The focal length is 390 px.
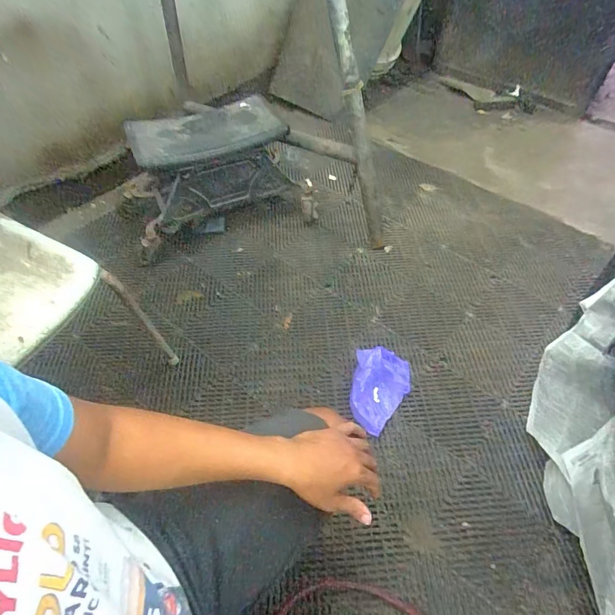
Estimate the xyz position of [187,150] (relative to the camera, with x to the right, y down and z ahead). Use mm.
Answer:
(-343, -452, 1125)

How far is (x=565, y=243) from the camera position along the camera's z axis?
1.351 meters

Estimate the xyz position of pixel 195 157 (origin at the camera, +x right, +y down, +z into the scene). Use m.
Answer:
(-0.324, -0.432, 1.129)

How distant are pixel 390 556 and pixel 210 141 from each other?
3.731 ft

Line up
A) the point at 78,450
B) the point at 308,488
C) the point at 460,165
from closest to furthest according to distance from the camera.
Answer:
the point at 78,450 < the point at 308,488 < the point at 460,165

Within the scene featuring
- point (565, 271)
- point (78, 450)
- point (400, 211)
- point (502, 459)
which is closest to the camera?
point (78, 450)

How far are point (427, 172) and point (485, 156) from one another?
12.05 inches

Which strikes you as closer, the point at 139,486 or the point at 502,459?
the point at 139,486

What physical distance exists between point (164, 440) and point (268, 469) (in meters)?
0.135

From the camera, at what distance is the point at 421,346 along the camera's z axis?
108.8cm

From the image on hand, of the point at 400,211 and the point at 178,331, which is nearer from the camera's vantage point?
the point at 178,331

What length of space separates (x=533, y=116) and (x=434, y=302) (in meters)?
1.338

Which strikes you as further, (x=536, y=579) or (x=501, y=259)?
(x=501, y=259)

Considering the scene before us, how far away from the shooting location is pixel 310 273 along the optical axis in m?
1.265

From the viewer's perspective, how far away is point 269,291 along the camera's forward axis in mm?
1217

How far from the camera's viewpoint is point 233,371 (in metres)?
1.047

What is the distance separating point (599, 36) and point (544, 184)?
2.581 ft

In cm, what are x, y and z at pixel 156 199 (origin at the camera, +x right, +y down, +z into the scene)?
(-50.9, -36.6, 132.2)

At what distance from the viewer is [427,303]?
1.187m

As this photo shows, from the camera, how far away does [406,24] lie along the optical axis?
1.824 m

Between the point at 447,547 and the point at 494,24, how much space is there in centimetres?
212.3

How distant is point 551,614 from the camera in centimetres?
73.2

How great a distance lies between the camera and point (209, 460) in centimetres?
47.5
